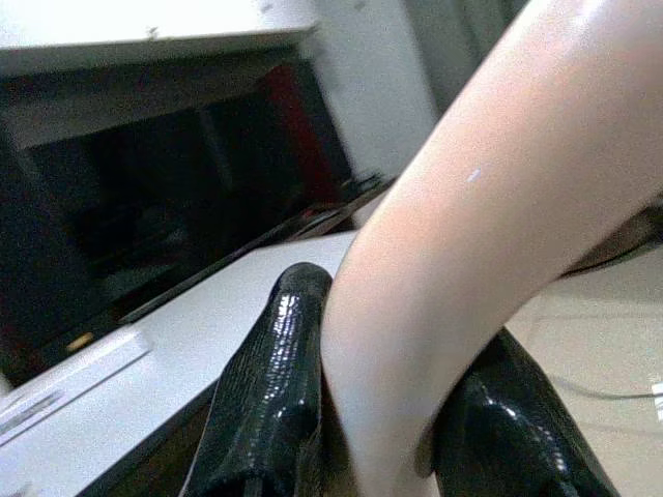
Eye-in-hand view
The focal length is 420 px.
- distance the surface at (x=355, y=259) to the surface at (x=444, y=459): 0.033 m
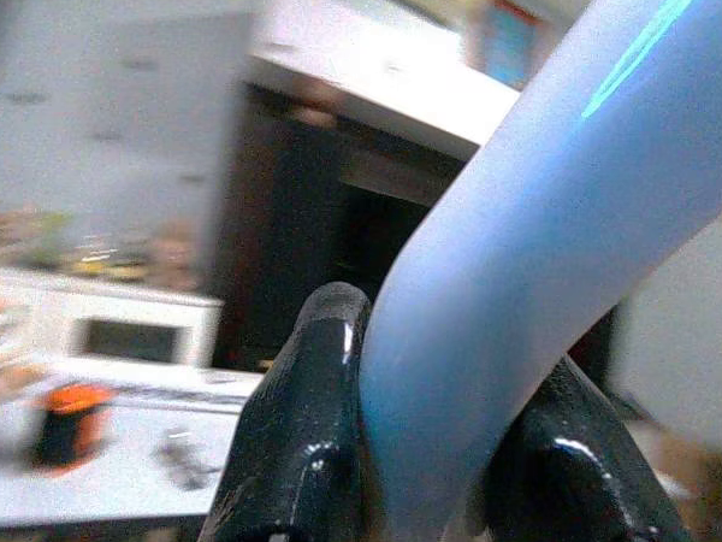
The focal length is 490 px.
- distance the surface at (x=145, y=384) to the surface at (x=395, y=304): 0.911 m
